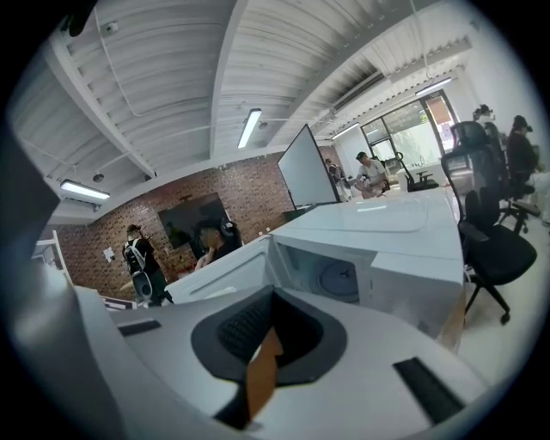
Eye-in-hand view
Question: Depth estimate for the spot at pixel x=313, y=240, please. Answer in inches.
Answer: 9.6 in

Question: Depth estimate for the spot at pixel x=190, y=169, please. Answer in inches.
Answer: 106.0 in

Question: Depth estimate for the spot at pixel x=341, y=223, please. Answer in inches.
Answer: 10.3 in

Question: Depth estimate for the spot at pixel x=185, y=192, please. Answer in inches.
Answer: 104.1 in

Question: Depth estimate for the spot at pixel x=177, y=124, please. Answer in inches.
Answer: 60.4 in

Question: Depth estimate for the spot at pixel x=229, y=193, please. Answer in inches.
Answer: 121.4 in

